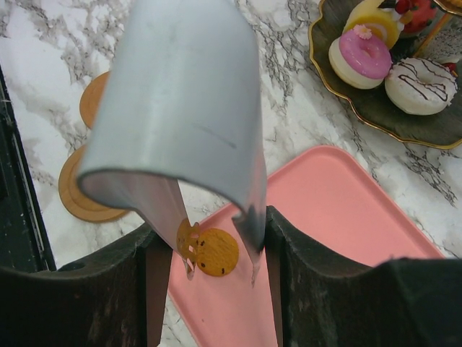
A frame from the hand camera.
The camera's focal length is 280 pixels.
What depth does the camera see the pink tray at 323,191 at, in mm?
285 millimeters.
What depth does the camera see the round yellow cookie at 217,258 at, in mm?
258 millimeters.
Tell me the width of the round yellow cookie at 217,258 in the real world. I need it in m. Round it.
0.04 meters.
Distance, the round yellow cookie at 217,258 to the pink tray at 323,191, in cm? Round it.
12 centimeters.
